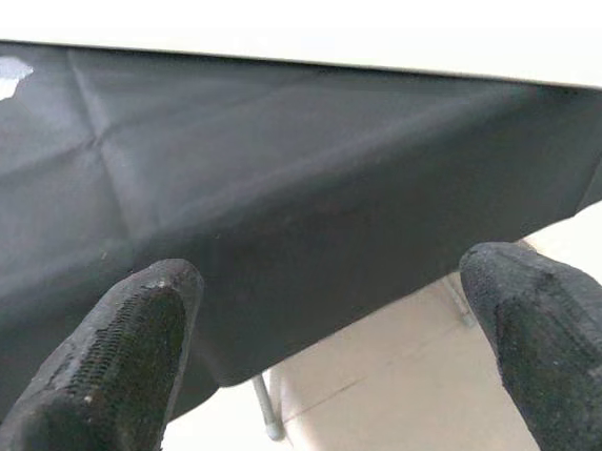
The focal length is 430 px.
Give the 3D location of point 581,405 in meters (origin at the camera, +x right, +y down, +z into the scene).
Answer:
(0.041, 0.026, 0.062)

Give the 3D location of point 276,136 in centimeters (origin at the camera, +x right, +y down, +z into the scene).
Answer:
(-1.2, -4.2, 20.3)

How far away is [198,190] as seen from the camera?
7.36 inches

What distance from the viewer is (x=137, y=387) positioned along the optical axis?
0.218 ft

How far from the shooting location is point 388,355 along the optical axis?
885mm

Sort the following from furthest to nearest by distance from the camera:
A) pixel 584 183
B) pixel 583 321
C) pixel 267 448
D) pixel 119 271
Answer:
pixel 267 448, pixel 584 183, pixel 119 271, pixel 583 321

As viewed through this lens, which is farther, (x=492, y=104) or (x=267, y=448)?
(x=267, y=448)

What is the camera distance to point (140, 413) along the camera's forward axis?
6.7 centimetres

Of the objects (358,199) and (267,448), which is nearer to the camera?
(358,199)

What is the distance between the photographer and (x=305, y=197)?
0.627 feet

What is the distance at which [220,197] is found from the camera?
0.606 ft

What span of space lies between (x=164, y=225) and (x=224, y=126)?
61 mm

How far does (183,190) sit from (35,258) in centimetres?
6.4

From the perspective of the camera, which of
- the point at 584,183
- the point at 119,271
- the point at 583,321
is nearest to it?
the point at 583,321

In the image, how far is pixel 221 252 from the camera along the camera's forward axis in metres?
0.189

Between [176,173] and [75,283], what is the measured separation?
6.1cm

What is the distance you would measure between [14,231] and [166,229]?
0.066 m

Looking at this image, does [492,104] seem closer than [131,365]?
No

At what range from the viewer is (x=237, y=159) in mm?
197

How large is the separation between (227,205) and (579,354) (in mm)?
143

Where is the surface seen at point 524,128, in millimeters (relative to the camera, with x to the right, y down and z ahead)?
(114, -49, 217)

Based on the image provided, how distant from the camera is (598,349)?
0.061 meters

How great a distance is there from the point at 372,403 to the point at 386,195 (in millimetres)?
723
